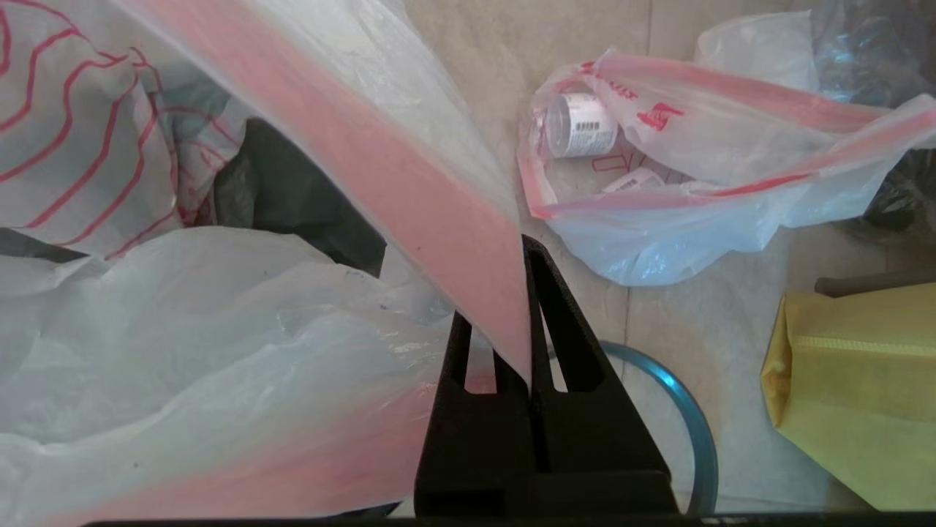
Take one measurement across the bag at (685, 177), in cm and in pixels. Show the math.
True size ≈ 29.5 cm
Edges: (517, 153), (867, 203)
Size in the image = sqrt((867 - 517)^2 + (203 - 153)^2) = 354 px
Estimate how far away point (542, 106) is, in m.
0.474
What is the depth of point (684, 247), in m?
0.410
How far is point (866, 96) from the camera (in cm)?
46.7
